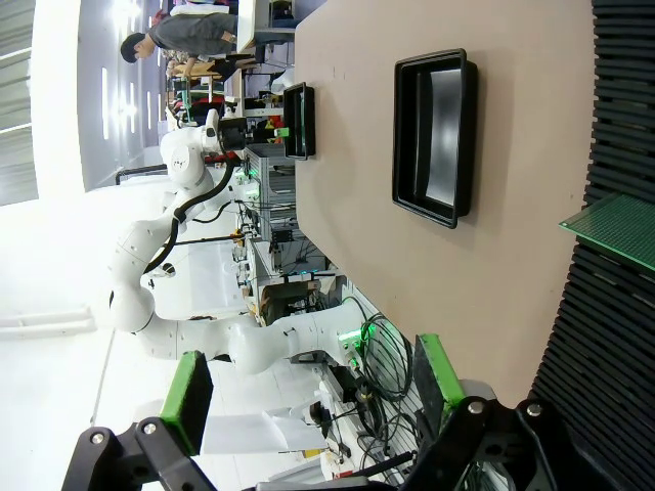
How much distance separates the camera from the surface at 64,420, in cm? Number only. 261.0
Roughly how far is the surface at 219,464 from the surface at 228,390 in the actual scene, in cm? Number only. 89.5
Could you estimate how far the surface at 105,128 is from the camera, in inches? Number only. 164.9
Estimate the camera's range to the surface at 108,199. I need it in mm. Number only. 3541
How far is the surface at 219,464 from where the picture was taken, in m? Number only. 2.645
